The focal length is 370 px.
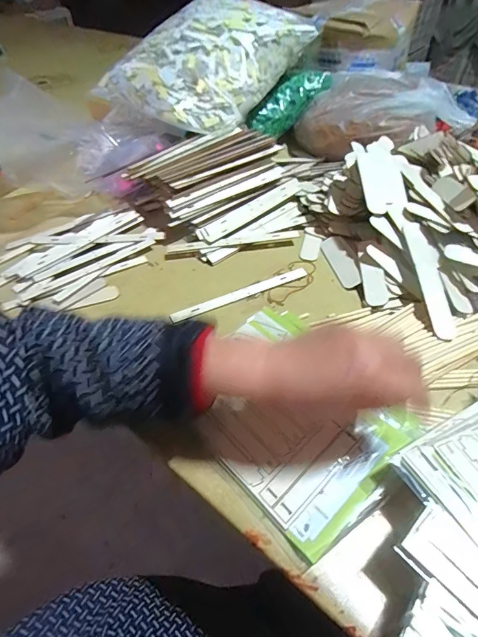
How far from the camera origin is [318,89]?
0.728m

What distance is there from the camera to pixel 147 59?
602 mm

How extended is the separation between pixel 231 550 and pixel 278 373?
753 mm

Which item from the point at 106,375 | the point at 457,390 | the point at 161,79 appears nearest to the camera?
the point at 106,375

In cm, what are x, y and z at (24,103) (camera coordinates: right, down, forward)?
(-29.7, -29.9, 50.2)

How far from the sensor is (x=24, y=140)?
0.587 metres

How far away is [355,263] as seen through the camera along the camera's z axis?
0.516 m

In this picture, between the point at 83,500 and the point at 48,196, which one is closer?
the point at 48,196

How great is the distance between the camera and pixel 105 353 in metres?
0.293

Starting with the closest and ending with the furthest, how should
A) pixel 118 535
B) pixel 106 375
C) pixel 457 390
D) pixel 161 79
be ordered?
pixel 106 375 < pixel 457 390 < pixel 161 79 < pixel 118 535

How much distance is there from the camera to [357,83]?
0.671 meters

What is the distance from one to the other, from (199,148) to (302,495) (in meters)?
0.502

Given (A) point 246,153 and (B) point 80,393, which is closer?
(B) point 80,393

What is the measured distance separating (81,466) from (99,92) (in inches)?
35.35

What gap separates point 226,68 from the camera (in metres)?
0.604

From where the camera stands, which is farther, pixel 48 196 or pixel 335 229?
pixel 48 196

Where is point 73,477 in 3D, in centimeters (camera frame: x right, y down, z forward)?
(-44.3, 42.5, 99.7)

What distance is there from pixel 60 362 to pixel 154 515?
2.663 ft

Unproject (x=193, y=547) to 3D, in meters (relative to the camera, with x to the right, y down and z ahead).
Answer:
(-0.108, 0.540, 0.886)

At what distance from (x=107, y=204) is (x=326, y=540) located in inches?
23.18

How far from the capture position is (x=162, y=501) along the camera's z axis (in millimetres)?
960

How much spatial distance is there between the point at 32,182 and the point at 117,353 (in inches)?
22.28

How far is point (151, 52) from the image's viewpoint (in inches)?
23.79
